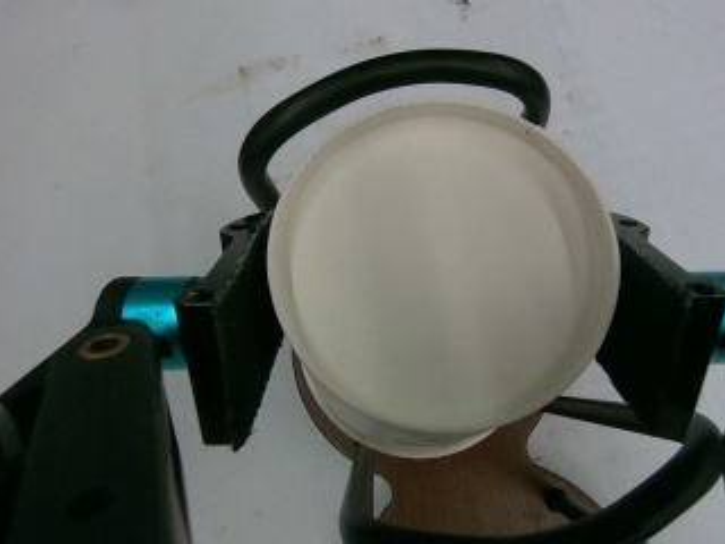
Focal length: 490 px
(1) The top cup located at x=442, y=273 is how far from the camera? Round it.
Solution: 3 inches
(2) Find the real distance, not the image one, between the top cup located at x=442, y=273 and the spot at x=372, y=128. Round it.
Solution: 1 inch
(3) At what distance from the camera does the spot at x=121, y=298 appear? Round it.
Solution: 3 inches
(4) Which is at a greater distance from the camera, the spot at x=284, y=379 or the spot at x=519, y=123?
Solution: the spot at x=284, y=379
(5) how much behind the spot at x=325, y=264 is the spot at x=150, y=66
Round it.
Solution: 7 inches
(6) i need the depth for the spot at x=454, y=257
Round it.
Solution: 3 inches
